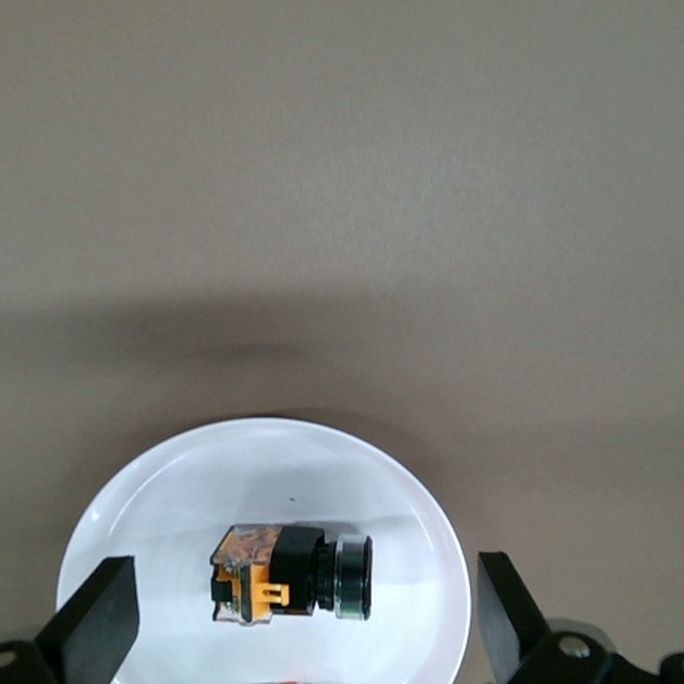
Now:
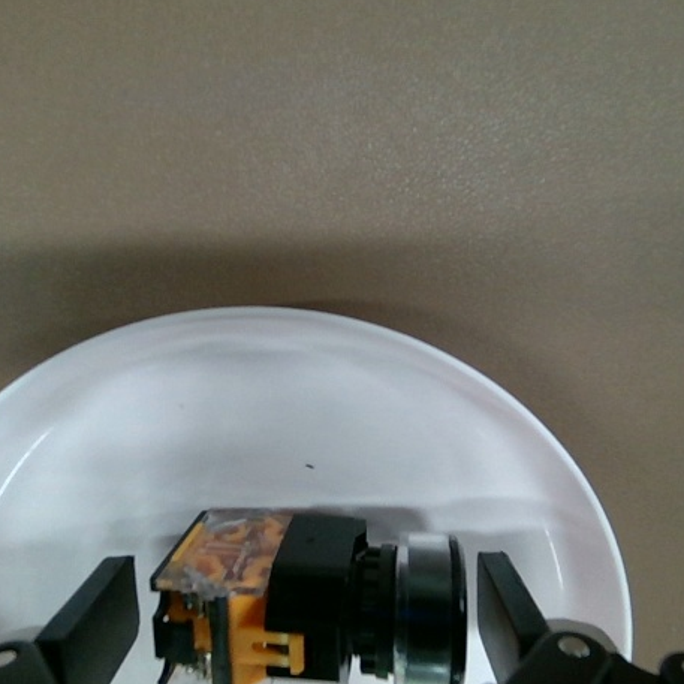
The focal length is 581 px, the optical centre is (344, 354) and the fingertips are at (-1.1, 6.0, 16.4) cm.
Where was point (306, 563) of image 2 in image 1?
[289, 551]
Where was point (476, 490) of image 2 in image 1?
[385, 512]
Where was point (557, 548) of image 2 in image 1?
[431, 542]
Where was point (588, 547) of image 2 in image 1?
[446, 541]
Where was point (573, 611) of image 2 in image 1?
[442, 578]
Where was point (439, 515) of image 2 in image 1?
[364, 525]
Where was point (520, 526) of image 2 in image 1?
[411, 530]
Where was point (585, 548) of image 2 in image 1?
[445, 542]
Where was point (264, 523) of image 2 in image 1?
[266, 531]
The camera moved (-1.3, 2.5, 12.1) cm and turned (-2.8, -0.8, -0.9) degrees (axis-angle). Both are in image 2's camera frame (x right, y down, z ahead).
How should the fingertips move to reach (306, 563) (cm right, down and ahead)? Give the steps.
Same point in image 1: (289, 551)
Lens distortion: small
With the camera's turn undone = (289, 551) rotated by (2.8, 0.8, 0.9) degrees = (295, 519)
Shift in y = 519 - 563 = -44 px
Pixels from centre = 519 - 354 = 165 px
Depth = (focal length * move down - pixels from centre * move ahead) / shift = (581 * 2.5 - 165 * 12.1) / (-44) = (1452.5 - 1996.5) / (-44) = -544 / (-44) = 12.4 cm
Right of the camera = (x - centre x) * depth / focal length = (306 - 344) * 12.4 / 581 = -0.8 cm
Down from the camera = (y - centre y) * depth / focal length = (563 - 354) * 12.4 / 581 = 4.5 cm
Offset = (right, down, depth) - fingertips = (-0.8, 4.5, 12.4) - (-1.1, 6.0, 16.4) = (0.3, -1.5, -4.0) cm
Between the fingers? no
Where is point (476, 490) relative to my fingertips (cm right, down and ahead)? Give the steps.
Same point in image 1: (385, 512)
Lens distortion: small
With the camera's turn undone = (385, 512) rotated by (2.8, 0.8, 0.9) degrees = (390, 483)
Shift in x = 390 - 476 = -86 px
Pixels from centre = 390 - 344 = 46 px
Depth = (focal length * move right - pixels from centre * move ahead) / shift = (581 * (-1.3) - 46 * 12.1) / (-86) = (-755.3 - 556.6) / (-86) = -1311.9 / (-86) = 15.3 cm
Right of the camera = (x - centre x) * depth / focal length = (476 - 344) * 15.3 / 581 = 3.5 cm
Down from the camera = (y - centre y) * depth / focal length = (490 - 354) * 15.3 / 581 = 3.6 cm
Offset = (right, down, depth) - fingertips = (3.5, 3.6, 15.3) - (-1.1, 6.0, 16.4) = (4.6, -2.4, -1.1) cm
Between the fingers? no
